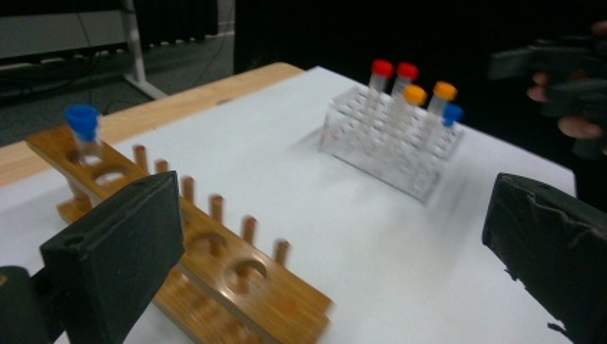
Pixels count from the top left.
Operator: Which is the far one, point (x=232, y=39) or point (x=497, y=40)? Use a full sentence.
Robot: Comparing point (x=232, y=39) with point (x=497, y=40), the object at greater depth is point (x=232, y=39).
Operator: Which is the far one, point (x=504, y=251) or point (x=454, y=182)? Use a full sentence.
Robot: Comparing point (x=504, y=251) with point (x=454, y=182), the object at greater depth is point (x=454, y=182).
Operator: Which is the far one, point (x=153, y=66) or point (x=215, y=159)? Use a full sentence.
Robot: Comparing point (x=153, y=66) with point (x=215, y=159), the object at greater depth is point (x=153, y=66).
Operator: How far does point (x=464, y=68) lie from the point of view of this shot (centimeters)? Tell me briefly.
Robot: The depth at point (x=464, y=68) is 93.8 centimetres.
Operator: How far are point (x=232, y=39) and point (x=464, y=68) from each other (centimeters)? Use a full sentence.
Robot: A straight line from point (x=232, y=39) to point (x=464, y=68) would be 216.4 centimetres long.
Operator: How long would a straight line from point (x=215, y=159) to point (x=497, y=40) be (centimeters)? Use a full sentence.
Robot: A straight line from point (x=215, y=159) to point (x=497, y=40) would be 87.1 centimetres long.
